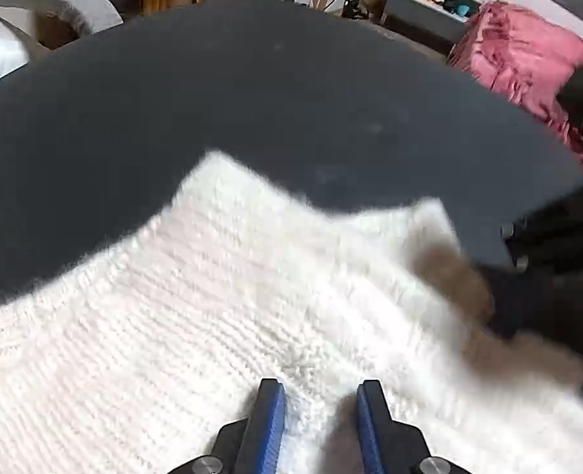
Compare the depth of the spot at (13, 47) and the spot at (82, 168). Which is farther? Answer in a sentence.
Between the spot at (13, 47) and the spot at (82, 168), the object deeper in the scene is the spot at (13, 47).
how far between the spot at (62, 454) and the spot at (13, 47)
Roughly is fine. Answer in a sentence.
A string stretched from the spot at (62, 454) to the spot at (13, 47) would measure 731 mm.
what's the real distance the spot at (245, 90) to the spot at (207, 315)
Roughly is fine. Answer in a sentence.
The spot at (245, 90) and the spot at (207, 315) are 198 mm apart.
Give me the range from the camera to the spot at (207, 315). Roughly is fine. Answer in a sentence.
The range from the camera to the spot at (207, 315) is 145 mm.
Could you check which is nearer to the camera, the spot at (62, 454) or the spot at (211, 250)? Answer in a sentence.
Of the spot at (62, 454) and the spot at (211, 250), nearest the camera position is the spot at (62, 454).
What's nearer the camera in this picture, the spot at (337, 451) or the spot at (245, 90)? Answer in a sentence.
In the comparison between the spot at (337, 451) and the spot at (245, 90), the closer to the camera is the spot at (337, 451).
